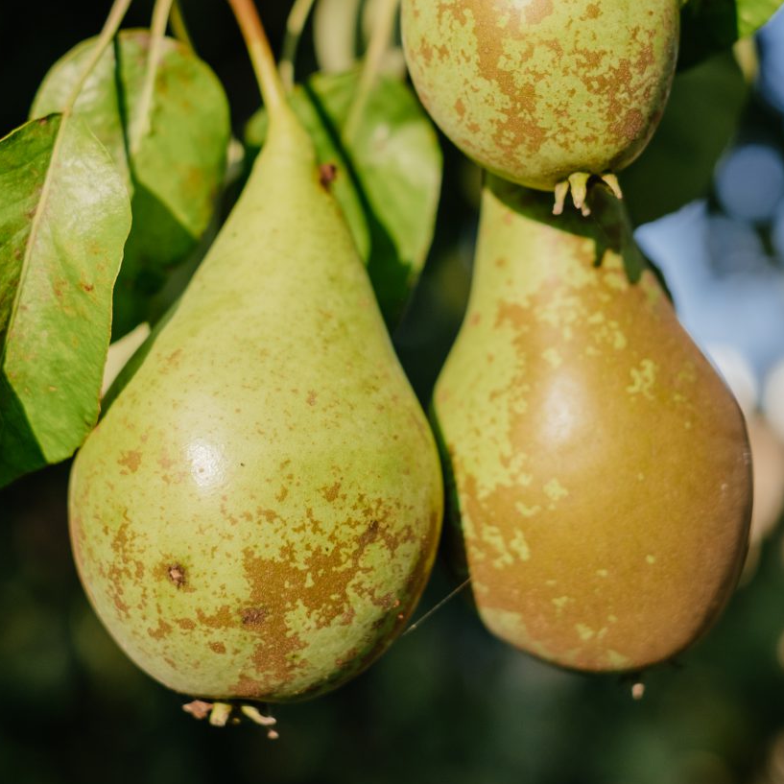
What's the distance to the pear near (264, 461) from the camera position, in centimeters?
34.5 centimeters or so.
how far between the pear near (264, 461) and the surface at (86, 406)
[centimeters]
Roughly 3.5 centimeters in a straight line.
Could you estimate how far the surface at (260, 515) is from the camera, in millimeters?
It's 344 millimeters away.
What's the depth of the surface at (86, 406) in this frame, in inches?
Its depth is about 14.0 inches.
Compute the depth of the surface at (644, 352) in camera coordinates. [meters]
Somewhere near 0.390 meters.
